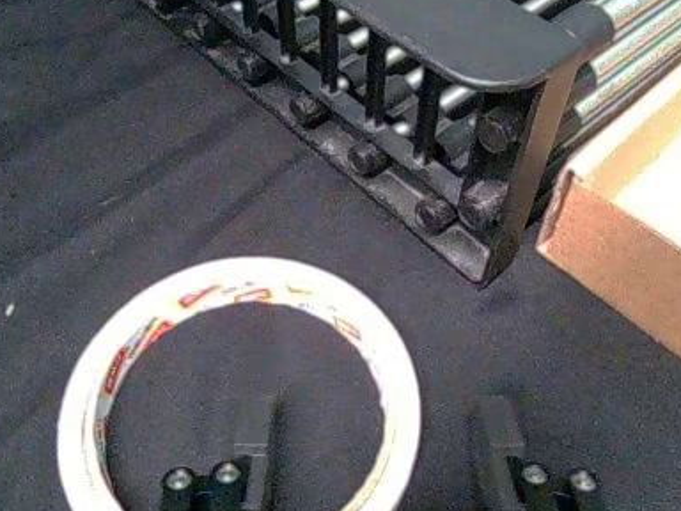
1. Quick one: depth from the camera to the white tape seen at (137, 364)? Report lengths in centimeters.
20.3 centimeters
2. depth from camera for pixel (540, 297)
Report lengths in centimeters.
21.4 centimeters
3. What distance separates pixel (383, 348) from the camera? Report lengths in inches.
7.6 inches
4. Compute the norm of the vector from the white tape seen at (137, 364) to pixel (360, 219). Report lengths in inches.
3.3 inches
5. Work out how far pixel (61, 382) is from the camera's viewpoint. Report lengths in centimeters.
20.0 centimeters
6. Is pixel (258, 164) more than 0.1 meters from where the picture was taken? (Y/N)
Y
